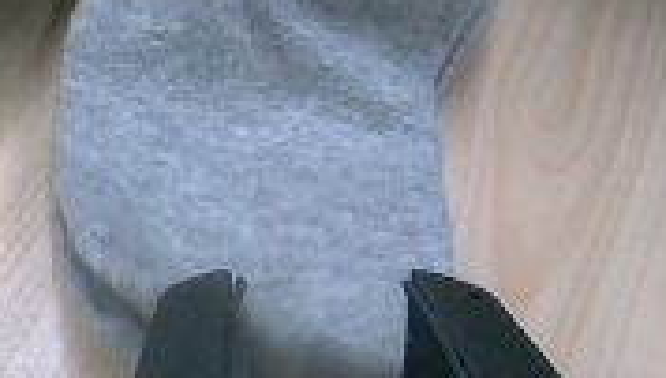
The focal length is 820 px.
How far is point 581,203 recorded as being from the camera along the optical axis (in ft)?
0.600

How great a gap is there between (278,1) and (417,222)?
0.198ft

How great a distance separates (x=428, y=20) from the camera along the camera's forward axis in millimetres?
176

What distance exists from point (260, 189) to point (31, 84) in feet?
0.211

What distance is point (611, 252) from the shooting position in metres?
0.177

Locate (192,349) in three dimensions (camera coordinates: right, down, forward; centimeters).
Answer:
(-1.4, 1.6, 7.9)

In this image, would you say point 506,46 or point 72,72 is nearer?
point 72,72

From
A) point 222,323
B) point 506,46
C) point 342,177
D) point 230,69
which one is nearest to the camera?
point 222,323

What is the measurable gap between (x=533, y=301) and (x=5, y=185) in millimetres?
104

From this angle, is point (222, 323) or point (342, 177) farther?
point (342, 177)

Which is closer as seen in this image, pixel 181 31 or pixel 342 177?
pixel 342 177

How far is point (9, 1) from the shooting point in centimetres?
17.4

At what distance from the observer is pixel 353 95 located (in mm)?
155

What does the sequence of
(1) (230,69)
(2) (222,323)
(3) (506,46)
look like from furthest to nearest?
(3) (506,46)
(1) (230,69)
(2) (222,323)

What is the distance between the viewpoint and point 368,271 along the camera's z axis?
111 millimetres

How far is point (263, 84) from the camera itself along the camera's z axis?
0.154 m

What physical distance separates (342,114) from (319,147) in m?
0.013

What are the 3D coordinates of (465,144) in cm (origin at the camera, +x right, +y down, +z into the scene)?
(2.8, -0.9, 18.4)

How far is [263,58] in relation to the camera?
0.157m

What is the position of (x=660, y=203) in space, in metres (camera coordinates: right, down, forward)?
(0.072, 0.004, 0.189)

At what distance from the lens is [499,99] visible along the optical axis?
0.196m

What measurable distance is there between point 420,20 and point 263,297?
0.303 feet

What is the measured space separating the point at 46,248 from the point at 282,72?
0.054 meters
